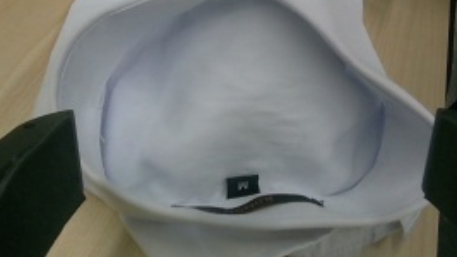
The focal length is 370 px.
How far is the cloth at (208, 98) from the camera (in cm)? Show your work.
True size ≈ 16.0 cm
Opposite edges: (38, 98), (413, 98)
Size in the image = 413 - 38 = 375 px
Depth = focal length · true size / size in the image = 370 · 16.0 / 375 = 15.8 cm
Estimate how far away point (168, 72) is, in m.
0.169
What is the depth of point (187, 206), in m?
0.155
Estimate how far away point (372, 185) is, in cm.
16.1
